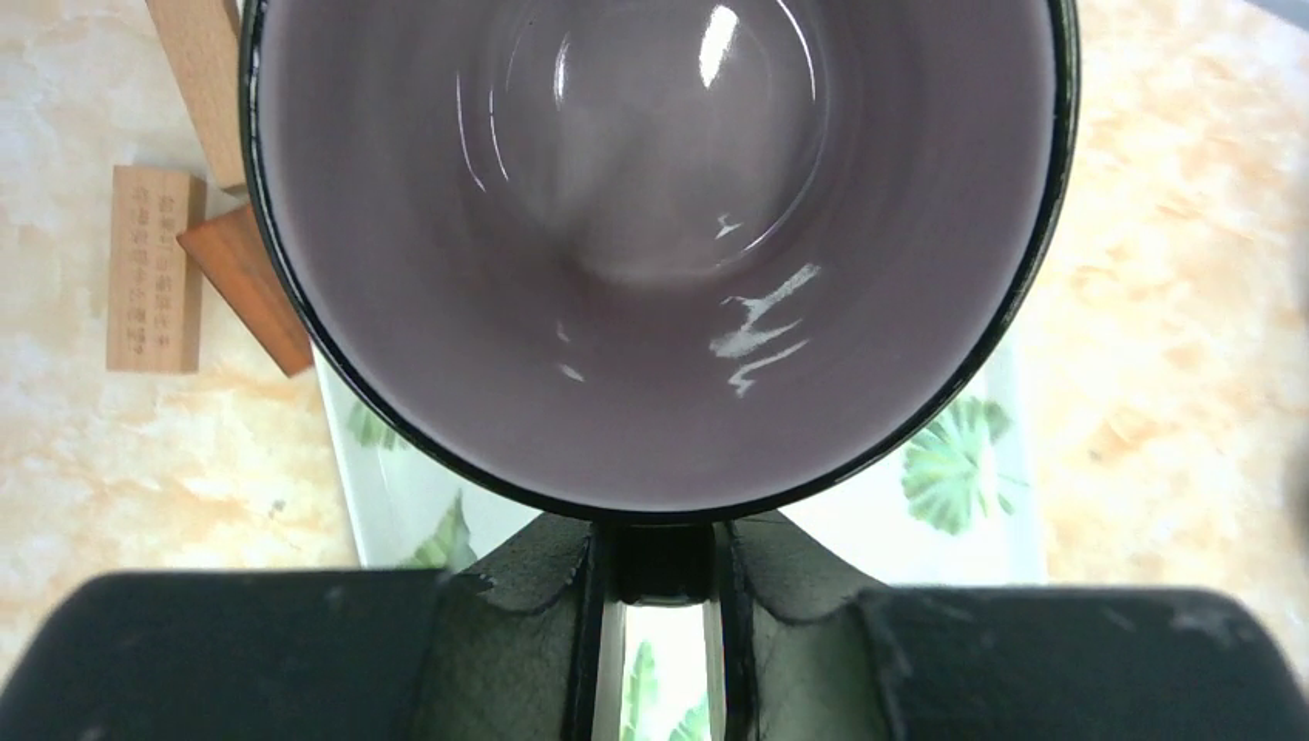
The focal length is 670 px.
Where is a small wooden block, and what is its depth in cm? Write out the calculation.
Location: (156, 193)
Opposite edges: (151, 370), (160, 170)
Span in the image = sqrt((160 - 151)^2 + (370 - 170)^2) = 200 px
Actual span: about 7.4 cm
Depth = focal length * actual span / span in the image = 670 * 7.4 / 200 = 24.8 cm
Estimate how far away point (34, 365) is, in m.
0.248
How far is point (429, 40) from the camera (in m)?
0.105
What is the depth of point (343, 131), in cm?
9.0
